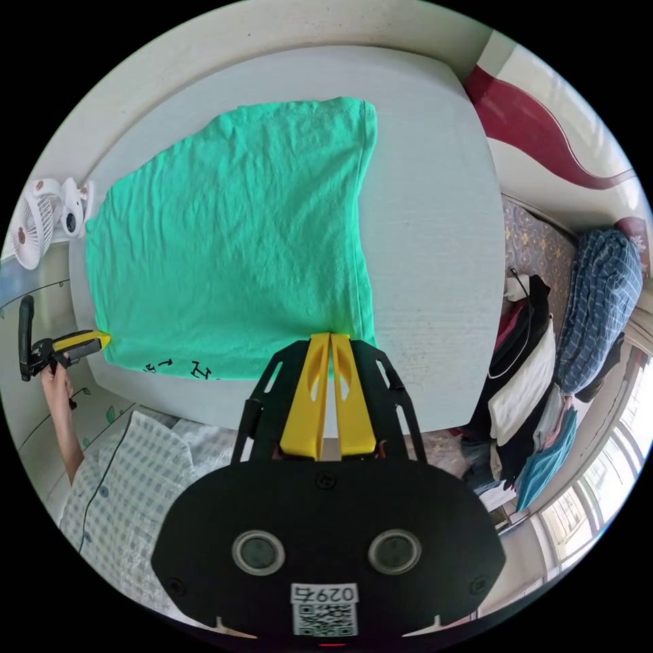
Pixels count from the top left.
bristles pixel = no bristles in this image
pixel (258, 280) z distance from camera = 20.4 cm
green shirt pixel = (238, 245)
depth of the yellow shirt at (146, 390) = no yellow shirt in this image
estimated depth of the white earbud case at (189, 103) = no white earbud case in view
